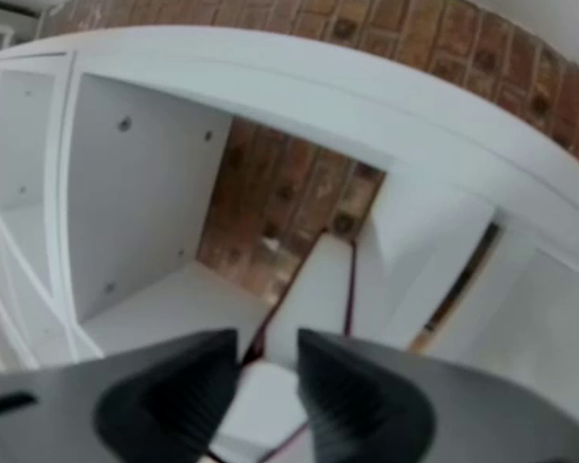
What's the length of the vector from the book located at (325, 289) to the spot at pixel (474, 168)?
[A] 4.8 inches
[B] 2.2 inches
A
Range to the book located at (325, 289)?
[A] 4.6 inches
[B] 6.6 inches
B
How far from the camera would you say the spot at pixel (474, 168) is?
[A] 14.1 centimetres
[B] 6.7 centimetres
B
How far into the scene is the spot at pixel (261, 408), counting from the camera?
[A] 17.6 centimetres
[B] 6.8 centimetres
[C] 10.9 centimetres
C
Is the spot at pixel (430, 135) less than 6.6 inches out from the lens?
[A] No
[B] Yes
B
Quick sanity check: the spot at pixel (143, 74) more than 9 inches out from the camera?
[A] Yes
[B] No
B
